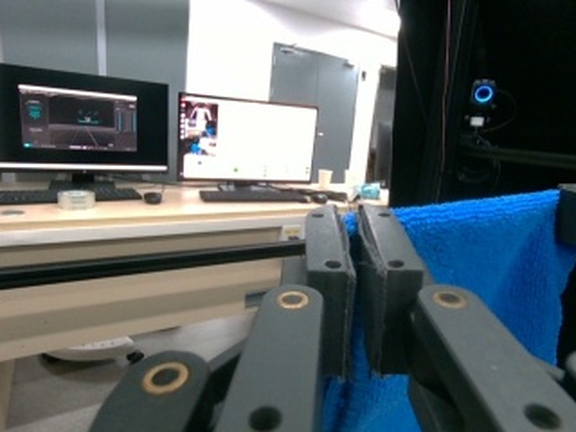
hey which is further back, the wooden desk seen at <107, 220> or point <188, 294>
point <188, 294>

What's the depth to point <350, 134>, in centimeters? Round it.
535 centimeters

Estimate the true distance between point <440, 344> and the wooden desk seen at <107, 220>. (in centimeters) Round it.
127 centimeters

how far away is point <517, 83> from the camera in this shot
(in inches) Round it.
48 inches

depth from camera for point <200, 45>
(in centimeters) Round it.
413 centimeters

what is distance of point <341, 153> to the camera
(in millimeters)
5354 millimeters

